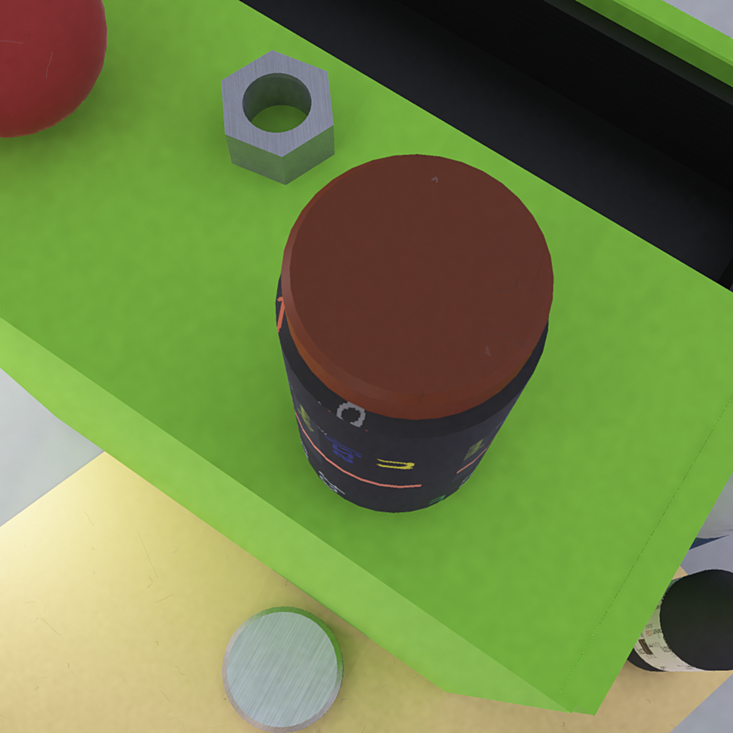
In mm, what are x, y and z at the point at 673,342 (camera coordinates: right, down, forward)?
(108, -8, 336)

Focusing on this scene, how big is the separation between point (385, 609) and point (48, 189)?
0.212m

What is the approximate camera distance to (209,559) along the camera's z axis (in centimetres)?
72.3

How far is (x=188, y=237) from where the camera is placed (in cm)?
34.6

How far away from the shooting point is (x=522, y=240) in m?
0.207

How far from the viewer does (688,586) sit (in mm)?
580

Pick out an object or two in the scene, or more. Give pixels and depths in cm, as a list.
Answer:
- nut (273, 90): 35.4 cm

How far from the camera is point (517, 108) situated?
455 mm

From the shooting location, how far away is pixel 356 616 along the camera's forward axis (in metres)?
0.569

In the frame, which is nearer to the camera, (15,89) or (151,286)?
(15,89)

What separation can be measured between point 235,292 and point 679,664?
42.5 centimetres

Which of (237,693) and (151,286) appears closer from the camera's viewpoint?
(151,286)

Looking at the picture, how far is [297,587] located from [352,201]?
54.4cm

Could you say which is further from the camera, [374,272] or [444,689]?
[444,689]

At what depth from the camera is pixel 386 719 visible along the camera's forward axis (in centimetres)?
69.0

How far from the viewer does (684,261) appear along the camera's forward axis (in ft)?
1.417

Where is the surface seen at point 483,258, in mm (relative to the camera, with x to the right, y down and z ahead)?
(25, -23, 205)

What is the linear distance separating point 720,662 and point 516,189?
354 millimetres
